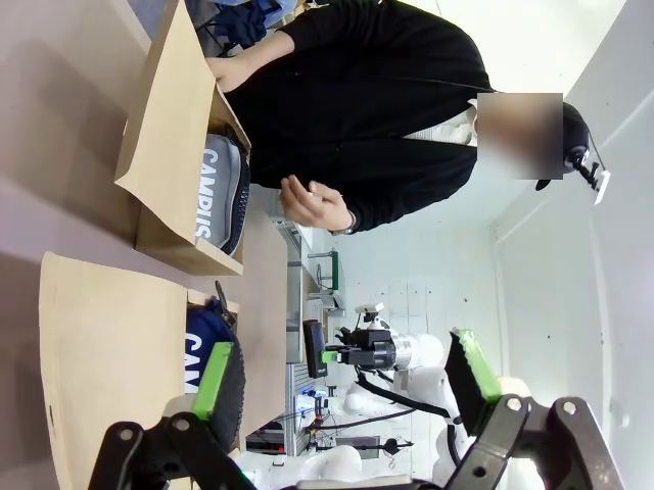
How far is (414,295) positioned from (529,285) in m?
1.306

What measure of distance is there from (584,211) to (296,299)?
207.9cm

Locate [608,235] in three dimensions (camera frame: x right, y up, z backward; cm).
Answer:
(180.8, 9.7, -189.3)

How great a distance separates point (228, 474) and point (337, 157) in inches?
29.08

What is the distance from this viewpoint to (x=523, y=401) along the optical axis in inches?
3.69

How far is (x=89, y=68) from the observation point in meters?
0.316

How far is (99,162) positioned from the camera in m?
0.353

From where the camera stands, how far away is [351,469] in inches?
34.43

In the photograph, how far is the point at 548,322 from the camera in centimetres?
265.7

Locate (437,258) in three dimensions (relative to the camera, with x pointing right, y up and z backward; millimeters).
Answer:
(1253, -94, -4056)

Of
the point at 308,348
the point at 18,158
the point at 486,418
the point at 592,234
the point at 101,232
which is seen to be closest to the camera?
the point at 486,418

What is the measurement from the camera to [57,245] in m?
0.289

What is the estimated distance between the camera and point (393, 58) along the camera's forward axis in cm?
68.5

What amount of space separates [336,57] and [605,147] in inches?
85.46

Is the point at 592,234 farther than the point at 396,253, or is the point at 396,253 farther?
the point at 396,253

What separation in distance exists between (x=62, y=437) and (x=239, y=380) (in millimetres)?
178

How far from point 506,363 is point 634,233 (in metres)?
2.205

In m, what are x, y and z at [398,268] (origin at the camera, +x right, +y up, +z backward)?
(0.802, -0.209, -4.121)

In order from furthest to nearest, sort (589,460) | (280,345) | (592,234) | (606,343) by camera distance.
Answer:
(592,234) > (606,343) > (280,345) > (589,460)

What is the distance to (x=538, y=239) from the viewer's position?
2922 mm

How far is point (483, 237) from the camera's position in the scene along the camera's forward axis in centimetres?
401.0

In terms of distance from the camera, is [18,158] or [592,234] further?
[592,234]

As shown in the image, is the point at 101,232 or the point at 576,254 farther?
the point at 576,254
